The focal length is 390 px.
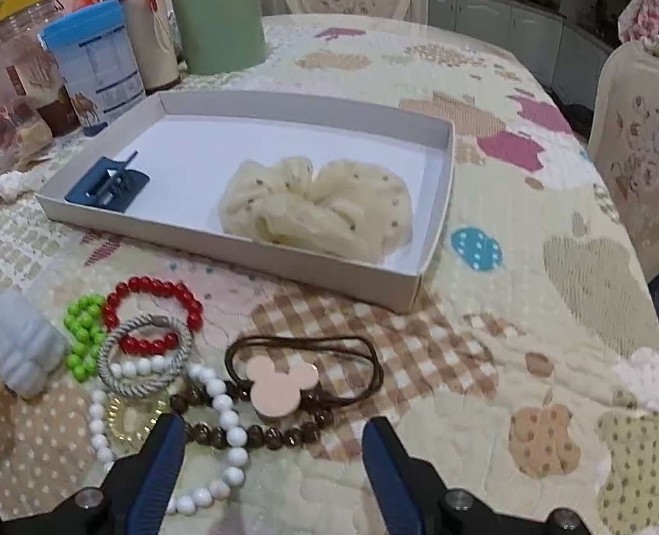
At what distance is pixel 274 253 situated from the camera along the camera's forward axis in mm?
222

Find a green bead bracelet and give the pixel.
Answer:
[83,335]

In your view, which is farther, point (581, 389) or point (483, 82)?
point (483, 82)

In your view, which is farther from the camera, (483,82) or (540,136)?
(483,82)

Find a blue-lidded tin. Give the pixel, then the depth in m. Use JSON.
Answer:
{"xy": [95, 64], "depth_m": 0.351}

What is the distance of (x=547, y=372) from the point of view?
0.200 metres

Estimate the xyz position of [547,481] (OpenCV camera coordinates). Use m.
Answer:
(0.121, 0.105, 0.157)

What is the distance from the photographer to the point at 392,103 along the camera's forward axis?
1.403ft

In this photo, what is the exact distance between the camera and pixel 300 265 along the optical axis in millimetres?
224

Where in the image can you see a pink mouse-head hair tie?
(281, 382)

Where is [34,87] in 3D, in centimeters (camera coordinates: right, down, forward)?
(-38.8, -27.4, 37.9)

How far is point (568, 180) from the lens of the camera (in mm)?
341

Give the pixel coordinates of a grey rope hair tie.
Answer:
(143,360)

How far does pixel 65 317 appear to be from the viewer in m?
0.214

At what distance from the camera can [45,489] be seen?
0.465ft

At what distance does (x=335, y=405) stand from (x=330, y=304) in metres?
0.068

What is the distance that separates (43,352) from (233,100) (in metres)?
0.325

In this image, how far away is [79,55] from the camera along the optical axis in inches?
13.08

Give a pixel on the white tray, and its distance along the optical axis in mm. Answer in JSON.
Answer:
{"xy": [225, 256], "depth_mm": 243}

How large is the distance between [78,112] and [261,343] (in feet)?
1.372

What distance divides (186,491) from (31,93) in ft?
1.811

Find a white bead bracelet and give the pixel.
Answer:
(225,398)
